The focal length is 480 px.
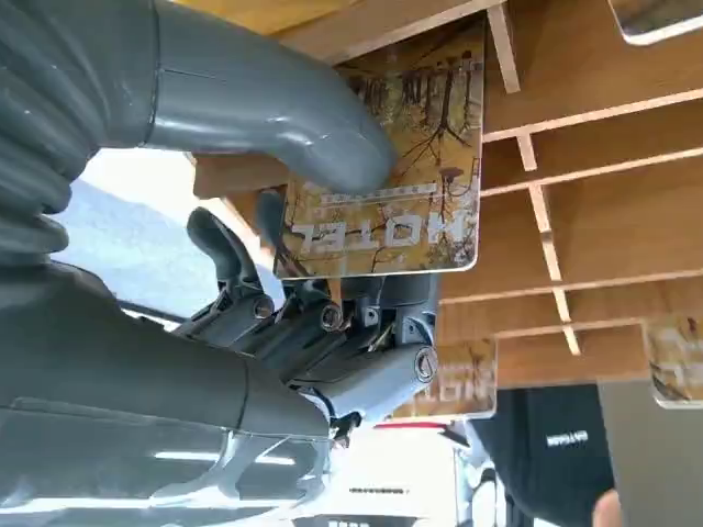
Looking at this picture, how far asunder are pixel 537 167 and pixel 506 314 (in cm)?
8.7

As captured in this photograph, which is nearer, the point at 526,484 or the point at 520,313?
the point at 520,313

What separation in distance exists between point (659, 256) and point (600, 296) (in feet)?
0.112

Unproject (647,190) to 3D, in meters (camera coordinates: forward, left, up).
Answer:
(0.183, -0.121, 0.030)

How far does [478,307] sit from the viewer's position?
227 mm

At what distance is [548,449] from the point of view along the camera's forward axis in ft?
2.846

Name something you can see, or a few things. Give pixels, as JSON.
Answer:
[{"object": "word HOTEL", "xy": [403, 231]}]

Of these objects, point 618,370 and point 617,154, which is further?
point 618,370

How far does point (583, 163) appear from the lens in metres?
0.148

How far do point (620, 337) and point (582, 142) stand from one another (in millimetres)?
114

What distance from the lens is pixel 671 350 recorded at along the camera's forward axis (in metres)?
0.175

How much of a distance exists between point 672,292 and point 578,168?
83 mm

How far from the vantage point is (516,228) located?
20.3 cm

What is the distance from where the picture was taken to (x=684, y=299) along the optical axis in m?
0.182

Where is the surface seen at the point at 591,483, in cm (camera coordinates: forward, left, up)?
(80.4, -42.8, -39.4)

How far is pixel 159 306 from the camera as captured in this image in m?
3.434

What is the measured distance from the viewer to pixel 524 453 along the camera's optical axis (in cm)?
89.7
